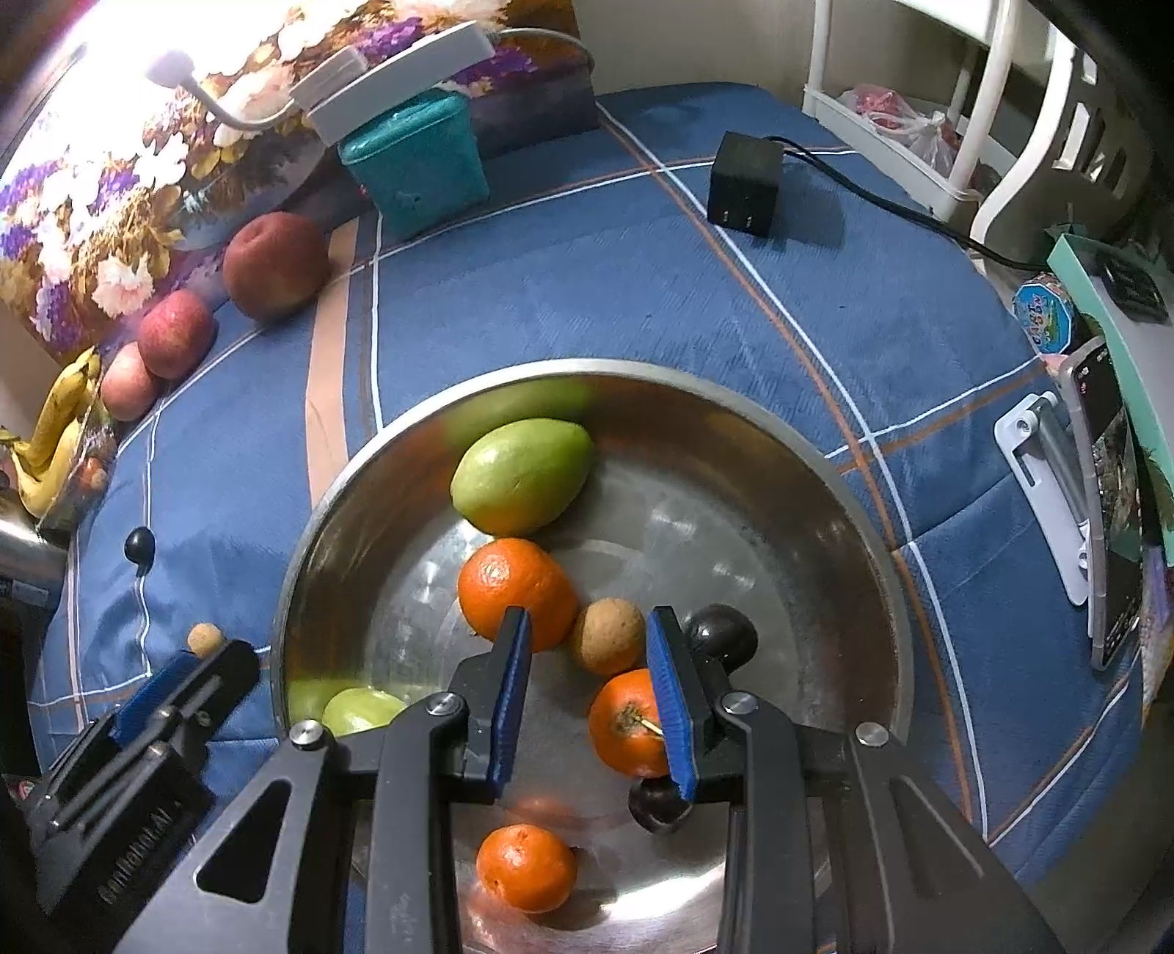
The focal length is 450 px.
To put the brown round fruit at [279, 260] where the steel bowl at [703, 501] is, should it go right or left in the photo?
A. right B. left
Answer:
A
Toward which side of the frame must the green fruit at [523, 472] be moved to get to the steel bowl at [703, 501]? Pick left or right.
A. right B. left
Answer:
A
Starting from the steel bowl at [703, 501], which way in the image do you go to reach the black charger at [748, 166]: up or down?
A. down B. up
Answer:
B
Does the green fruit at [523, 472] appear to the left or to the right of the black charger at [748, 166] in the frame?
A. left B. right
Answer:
A
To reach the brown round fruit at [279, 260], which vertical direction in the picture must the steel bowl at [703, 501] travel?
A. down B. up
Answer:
B
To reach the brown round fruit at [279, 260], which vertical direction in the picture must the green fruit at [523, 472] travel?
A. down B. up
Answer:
B
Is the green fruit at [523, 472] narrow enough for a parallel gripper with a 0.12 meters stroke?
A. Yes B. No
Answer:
A
